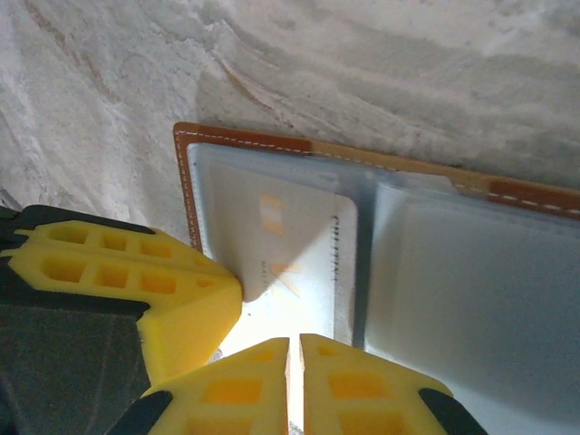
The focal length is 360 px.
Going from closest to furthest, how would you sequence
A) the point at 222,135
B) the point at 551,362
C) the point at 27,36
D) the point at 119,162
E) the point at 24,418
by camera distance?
the point at 551,362 → the point at 24,418 → the point at 222,135 → the point at 119,162 → the point at 27,36

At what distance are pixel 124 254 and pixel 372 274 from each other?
0.238 feet

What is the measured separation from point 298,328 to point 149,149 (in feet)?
0.333

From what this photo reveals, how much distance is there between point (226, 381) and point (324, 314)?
0.120 feet

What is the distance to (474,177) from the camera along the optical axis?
6.7 cm

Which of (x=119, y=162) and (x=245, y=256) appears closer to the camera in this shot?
(x=245, y=256)

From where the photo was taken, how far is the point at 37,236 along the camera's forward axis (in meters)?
0.099

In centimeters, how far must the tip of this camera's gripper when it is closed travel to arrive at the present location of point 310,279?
1.9

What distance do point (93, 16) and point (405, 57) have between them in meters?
0.142

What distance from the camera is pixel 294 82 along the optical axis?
8.9 cm

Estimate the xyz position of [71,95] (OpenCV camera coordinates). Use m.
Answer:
(-0.122, -0.068, 0.195)

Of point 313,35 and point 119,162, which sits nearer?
point 313,35

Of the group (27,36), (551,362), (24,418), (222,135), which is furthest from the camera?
(27,36)

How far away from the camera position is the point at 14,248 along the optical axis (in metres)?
0.091

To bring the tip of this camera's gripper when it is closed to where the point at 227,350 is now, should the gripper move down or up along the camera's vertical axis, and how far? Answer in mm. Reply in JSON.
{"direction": "down", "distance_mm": 21}

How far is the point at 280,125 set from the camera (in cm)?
9.8

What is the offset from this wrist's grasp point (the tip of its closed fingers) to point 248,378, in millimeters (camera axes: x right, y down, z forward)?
(-10, -3, -23)

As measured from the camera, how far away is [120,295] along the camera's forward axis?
3.50 inches

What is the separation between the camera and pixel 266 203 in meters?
0.101

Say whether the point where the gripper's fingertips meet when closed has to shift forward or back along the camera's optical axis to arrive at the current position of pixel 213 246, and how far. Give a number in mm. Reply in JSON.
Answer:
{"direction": "forward", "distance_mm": 35}

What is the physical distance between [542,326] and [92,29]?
0.188m

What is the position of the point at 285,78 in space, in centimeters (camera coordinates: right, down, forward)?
(-0.2, -3.6, 9.1)

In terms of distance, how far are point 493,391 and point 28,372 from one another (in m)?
0.104

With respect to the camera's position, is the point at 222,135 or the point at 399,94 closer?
the point at 399,94

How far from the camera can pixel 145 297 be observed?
0.092 m

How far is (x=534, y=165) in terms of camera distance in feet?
0.200

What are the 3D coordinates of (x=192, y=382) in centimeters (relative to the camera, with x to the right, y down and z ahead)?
(-1.9, 3.1, 6.7)
